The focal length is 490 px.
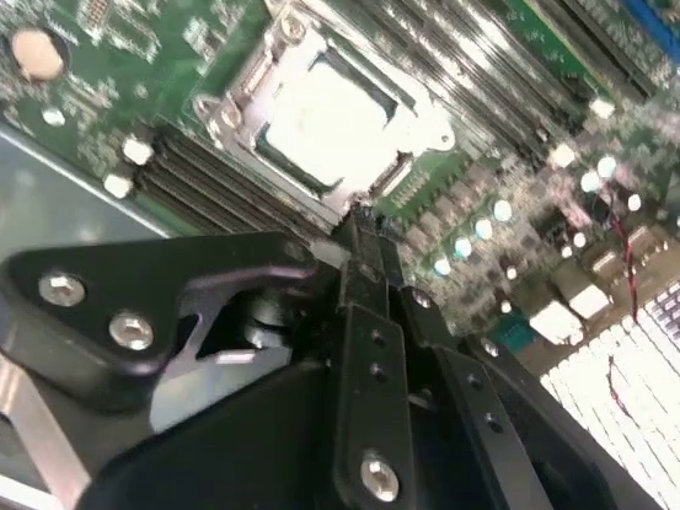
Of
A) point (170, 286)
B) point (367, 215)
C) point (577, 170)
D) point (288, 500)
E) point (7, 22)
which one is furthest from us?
point (577, 170)

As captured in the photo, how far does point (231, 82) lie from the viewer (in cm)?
21.1

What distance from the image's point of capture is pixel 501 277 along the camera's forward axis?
26.3 centimetres

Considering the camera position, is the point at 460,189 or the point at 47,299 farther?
the point at 460,189

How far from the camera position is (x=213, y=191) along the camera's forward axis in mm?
236

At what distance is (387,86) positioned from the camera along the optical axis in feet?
0.688

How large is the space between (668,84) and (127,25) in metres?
0.230

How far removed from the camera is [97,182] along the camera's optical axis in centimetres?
23.3

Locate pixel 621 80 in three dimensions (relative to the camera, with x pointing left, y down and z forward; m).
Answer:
(-0.117, -0.072, 0.204)

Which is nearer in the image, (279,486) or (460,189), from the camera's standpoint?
(279,486)

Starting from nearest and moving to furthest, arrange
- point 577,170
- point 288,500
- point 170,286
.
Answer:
1. point 288,500
2. point 170,286
3. point 577,170

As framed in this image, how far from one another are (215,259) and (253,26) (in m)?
0.143

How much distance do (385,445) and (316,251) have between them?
0.064m

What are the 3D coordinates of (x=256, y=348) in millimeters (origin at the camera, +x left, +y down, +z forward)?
(18, 20, 105)

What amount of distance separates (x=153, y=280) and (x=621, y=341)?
0.729 feet

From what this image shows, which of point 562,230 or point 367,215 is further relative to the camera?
point 562,230

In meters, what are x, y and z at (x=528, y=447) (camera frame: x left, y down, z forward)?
(-0.038, 0.039, 0.098)

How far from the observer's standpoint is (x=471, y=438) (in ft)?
0.253

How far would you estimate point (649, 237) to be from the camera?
0.766 feet

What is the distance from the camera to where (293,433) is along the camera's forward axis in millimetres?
70

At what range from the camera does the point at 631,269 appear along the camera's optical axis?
0.788 feet

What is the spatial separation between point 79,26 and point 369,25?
0.393 ft

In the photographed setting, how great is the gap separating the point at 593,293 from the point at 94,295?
0.229 metres
